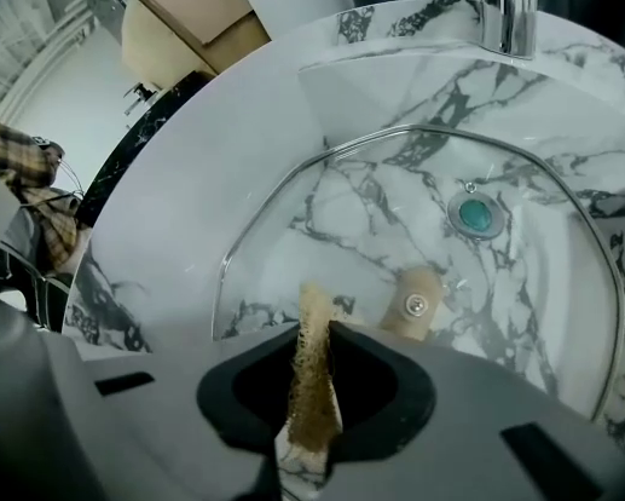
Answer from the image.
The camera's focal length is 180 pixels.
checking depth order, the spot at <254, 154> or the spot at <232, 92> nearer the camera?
the spot at <232, 92>
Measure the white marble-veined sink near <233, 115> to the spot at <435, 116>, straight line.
6.9 inches
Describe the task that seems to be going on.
The gripper seems to be using a rough, spongy piece to wipe or scrub a marble-patterned surface.
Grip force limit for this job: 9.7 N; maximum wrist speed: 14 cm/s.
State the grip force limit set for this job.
The grip force limit is 9.7 N.
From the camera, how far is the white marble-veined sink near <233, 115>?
4.9 inches
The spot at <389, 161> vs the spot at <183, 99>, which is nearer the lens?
the spot at <389, 161>
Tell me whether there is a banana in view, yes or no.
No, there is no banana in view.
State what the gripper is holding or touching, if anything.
The gripper is holding a tan, rough-textured piece that looks like a sponge.
